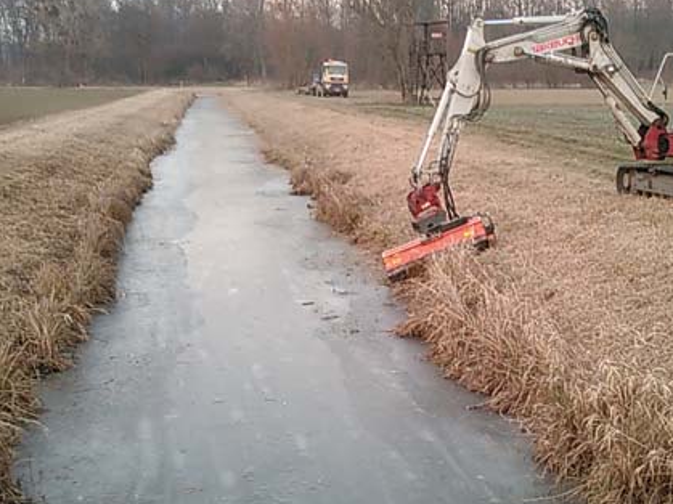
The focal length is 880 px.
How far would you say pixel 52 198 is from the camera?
1547cm

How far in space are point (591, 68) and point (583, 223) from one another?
104 inches

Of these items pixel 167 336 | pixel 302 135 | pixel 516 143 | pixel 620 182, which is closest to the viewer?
pixel 167 336

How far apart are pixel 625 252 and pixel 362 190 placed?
774 cm

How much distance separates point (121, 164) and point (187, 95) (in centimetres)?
5674

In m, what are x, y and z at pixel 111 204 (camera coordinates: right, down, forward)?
(-3.98, -0.84, 15.84)

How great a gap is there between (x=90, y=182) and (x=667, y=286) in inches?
523

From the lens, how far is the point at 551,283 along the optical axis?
29.3ft

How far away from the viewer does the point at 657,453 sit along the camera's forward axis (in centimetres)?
516

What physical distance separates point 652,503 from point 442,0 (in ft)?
253

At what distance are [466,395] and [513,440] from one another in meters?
0.97

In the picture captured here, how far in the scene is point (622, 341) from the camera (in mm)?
7100

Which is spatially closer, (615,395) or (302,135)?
(615,395)

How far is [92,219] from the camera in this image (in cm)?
1439

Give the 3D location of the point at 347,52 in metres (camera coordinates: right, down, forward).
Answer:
(1.01, -17.52, 77.55)

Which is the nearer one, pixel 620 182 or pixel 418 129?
pixel 620 182

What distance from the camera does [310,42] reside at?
251ft

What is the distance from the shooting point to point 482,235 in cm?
1032

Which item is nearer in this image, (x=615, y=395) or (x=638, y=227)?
(x=615, y=395)

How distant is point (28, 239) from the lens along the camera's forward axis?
40.6 feet

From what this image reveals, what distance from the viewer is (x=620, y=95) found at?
13192 millimetres

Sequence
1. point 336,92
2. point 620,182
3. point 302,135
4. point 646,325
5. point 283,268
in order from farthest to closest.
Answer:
point 336,92
point 302,135
point 620,182
point 283,268
point 646,325

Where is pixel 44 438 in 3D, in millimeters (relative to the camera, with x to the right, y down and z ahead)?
(-2198, 1410, 6726)
